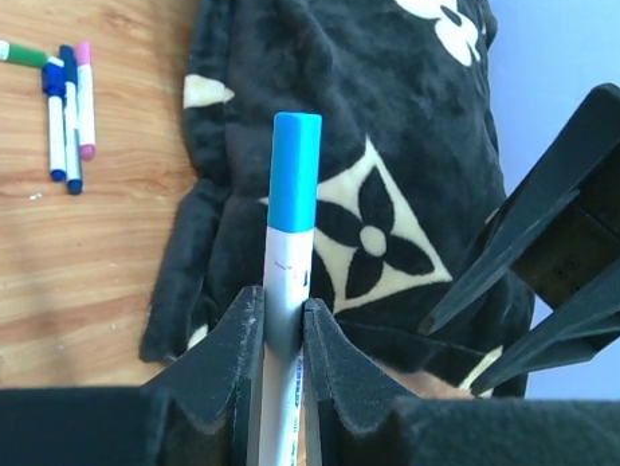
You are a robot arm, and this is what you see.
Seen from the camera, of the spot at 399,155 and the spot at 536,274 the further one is the spot at 399,155.
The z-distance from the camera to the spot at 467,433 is 3.3 cm.
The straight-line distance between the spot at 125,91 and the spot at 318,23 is 18.0 cm.
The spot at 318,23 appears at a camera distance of 45.9 cm.
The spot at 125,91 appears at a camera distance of 45.9 cm.
